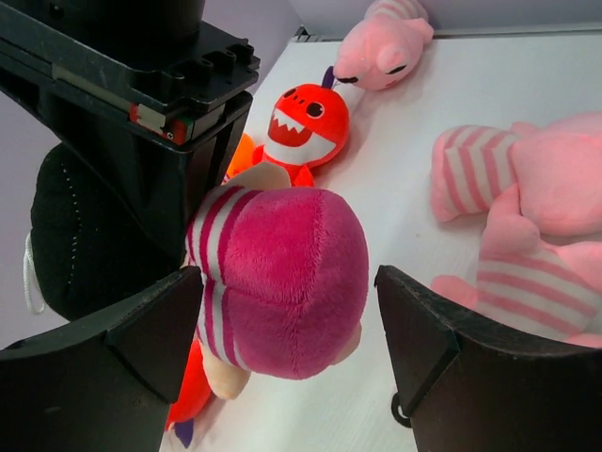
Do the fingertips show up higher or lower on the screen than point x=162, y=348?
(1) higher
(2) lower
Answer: 1
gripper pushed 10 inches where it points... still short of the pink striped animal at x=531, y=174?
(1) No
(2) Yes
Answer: 1
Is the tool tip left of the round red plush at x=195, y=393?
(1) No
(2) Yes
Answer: 1
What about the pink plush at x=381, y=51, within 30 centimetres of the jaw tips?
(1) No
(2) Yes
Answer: 1
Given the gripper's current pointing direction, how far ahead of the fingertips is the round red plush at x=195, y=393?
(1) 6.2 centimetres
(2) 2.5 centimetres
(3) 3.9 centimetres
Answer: 3
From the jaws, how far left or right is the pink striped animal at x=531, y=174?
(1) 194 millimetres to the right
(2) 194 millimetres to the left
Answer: 1
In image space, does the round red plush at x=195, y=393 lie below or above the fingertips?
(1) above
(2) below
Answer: 2
